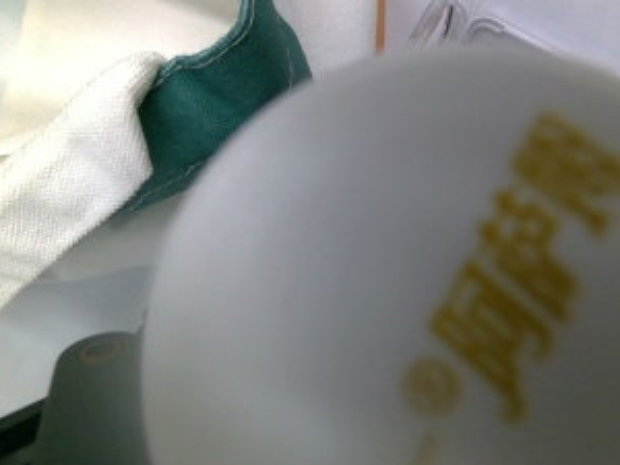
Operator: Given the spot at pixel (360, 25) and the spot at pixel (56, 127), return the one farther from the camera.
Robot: spot at pixel (360, 25)
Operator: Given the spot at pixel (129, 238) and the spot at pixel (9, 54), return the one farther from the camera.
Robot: spot at pixel (9, 54)
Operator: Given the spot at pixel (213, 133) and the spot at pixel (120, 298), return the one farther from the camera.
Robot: spot at pixel (120, 298)
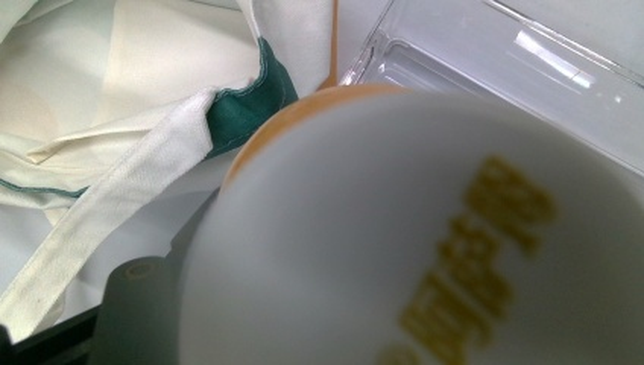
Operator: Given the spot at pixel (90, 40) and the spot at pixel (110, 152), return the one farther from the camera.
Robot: spot at pixel (90, 40)
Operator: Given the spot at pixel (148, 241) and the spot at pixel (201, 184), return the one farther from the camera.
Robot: spot at pixel (148, 241)
